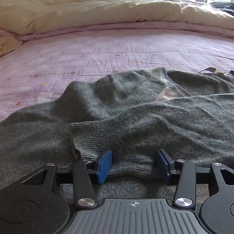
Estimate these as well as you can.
Input: distance from camera to the ribbed cuff at pixel (101,138)? A rough figure will do.
Output: Approximately 17cm.
Input: Along the viewing direction, how far away is the long sleeve at pixel (214,114)? A rough figure will do.
Output: Approximately 18cm.
Input: From the long sleeve at pixel (214,114), how far is the ribbed cuff at pixel (101,138)? A rough figure will do.
Output: Approximately 14cm.
